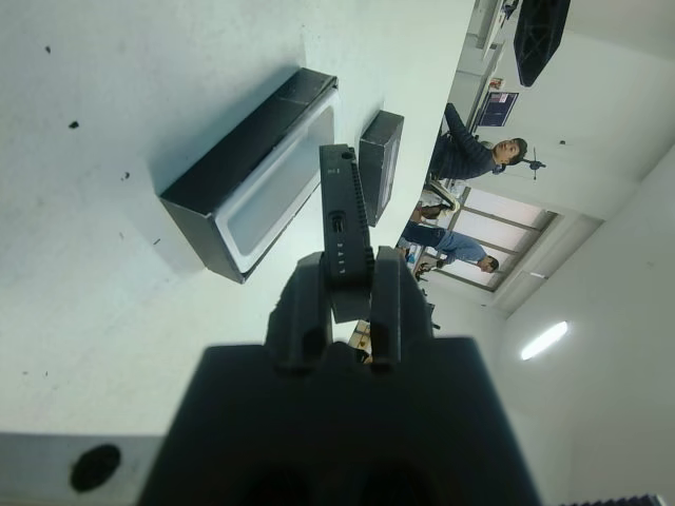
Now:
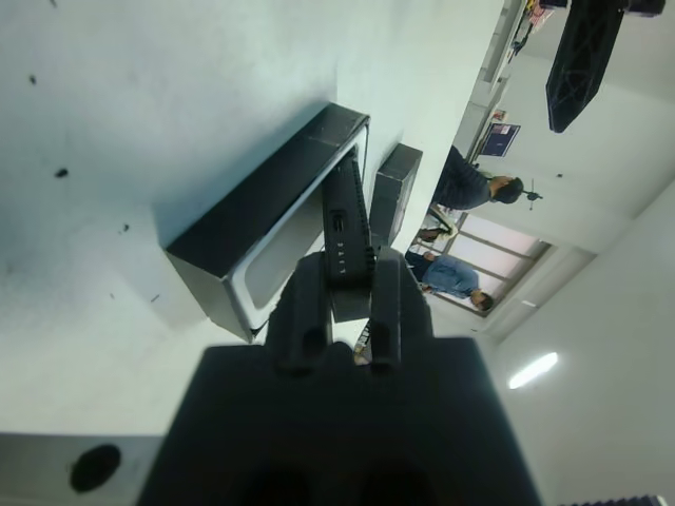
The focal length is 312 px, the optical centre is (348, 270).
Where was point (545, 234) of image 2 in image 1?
[550, 204]
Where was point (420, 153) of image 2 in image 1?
[401, 118]
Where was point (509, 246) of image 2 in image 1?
[515, 218]
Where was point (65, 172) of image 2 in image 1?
[77, 124]
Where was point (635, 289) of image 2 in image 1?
[643, 253]
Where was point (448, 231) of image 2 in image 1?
[451, 206]
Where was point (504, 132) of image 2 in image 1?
[502, 100]
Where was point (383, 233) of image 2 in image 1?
[372, 200]
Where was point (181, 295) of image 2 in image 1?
[180, 242]
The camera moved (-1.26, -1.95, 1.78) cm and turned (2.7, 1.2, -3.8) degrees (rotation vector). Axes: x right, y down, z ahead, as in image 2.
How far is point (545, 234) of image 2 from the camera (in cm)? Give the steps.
Match in image 1: (550, 204)
Lens distortion: small
Without the rotation = (550, 204) rotated by (-2.7, -1.2, 3.8) degrees = (543, 233)
Parallax in x = 543 − 545 = -2 px, too small to triangulate
Depth ≈ 412.9 cm
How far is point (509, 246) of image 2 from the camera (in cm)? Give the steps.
Match in image 1: (515, 218)
Lens distortion: small
Without the rotation = (515, 218) rotated by (-2.7, -1.2, 3.8) degrees = (508, 244)
Parallax in y = 244 − 246 = -2 px, too small to triangulate
Depth ≈ 482.8 cm
